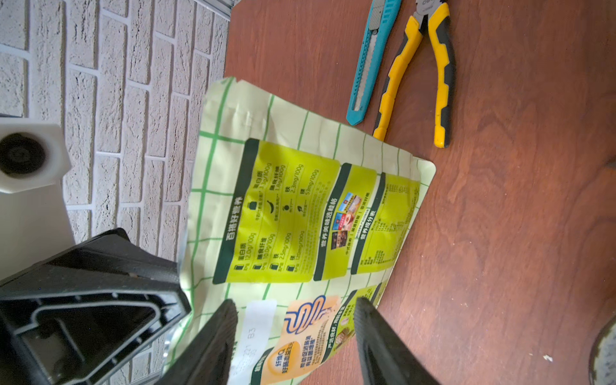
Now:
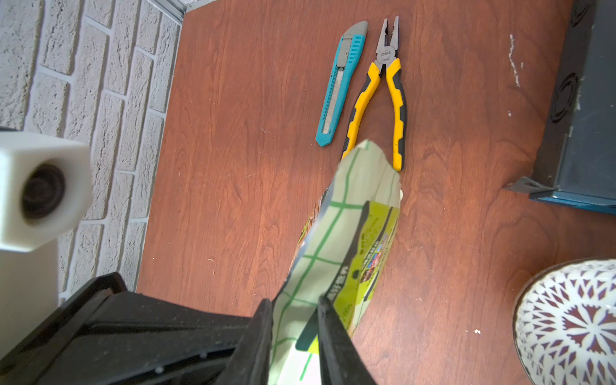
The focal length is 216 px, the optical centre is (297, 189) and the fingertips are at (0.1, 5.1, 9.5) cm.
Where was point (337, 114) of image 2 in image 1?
[370, 87]
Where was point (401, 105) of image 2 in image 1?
[447, 64]
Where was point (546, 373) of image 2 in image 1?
out of view
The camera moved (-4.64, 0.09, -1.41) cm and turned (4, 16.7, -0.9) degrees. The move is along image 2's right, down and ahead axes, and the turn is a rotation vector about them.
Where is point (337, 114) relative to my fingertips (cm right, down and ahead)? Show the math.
Same point in image 1: (370, 87)
Lens distortion: small
Corrected for the turn = (370, 87) rotated by (-4, -16.7, 0.9) degrees = (305, 110)
Shift in x = 305 − 337 = -32 px
Pixels from centre = 305 − 297 = 8 px
Depth = (focal length × move right − pixels from centre × move ahead) ÷ shift = (216 × (-4.64) − 8 × (-1.41)) ÷ (-32) = (-1002.24 − (-11.28)) ÷ (-32) = -990.96 ÷ (-32) = 31.0 cm
Right of the camera ≈ 5.8 cm
Down from the camera ≈ -9.9 cm
From the fingertips = (right, down, depth) − fingertips = (5.8, -9.9, 31.0) − (0.1, 5.1, 9.5) = (5.7, -15.0, 21.5) cm
Between the fingers? no
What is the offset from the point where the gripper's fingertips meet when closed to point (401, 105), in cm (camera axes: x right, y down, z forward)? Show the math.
Same point in image 1: (447, 64)
Lens distortion: small
Corrected for the turn = (447, 64) rotated by (-4, -16.7, 0.9) degrees = (366, 100)
Shift in x = 366 − 401 = -35 px
Pixels from centre = 366 − 297 = 69 px
Depth = (focal length × move right − pixels from centre × move ahead) ÷ shift = (216 × (-4.64) − 69 × (-1.41)) ÷ (-35) = (-1002.24 − (-97.29)) ÷ (-35) = -904.95 ÷ (-35) = 25.9 cm
Right of the camera ≈ 12.6 cm
Down from the camera ≈ -9.3 cm
From the fingertips = (right, down, depth) − fingertips = (12.6, -9.3, 25.9) − (0.1, 5.1, 9.5) = (12.5, -14.4, 16.4) cm
Between the fingers? no
